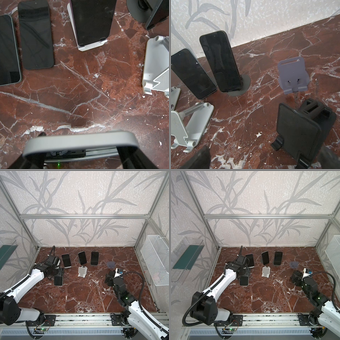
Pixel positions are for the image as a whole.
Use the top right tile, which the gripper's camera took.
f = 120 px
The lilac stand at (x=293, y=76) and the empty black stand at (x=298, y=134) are 13 centimetres apart.
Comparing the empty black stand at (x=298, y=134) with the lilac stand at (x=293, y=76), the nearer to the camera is the empty black stand.
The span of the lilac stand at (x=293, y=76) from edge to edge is 7 centimetres.
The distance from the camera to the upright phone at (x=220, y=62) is 30 centimetres.
